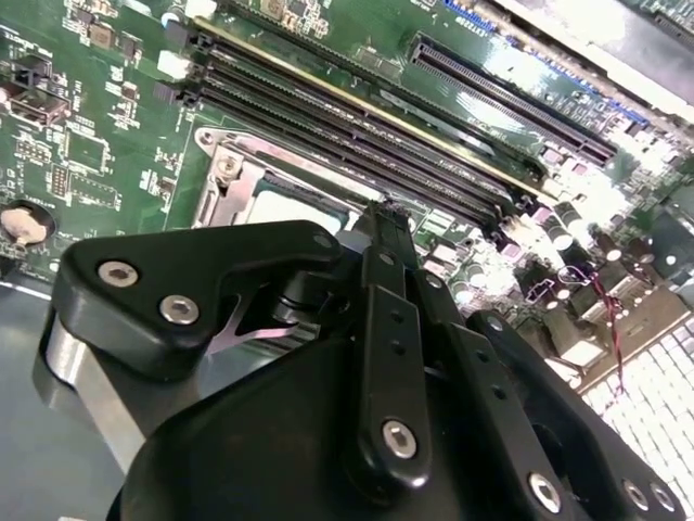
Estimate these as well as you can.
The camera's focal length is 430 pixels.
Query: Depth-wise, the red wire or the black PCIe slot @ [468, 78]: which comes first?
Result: black PCIe slot
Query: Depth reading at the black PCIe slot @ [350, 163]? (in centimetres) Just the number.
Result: 17.6
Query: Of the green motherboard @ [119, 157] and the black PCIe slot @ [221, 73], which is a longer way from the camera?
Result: green motherboard
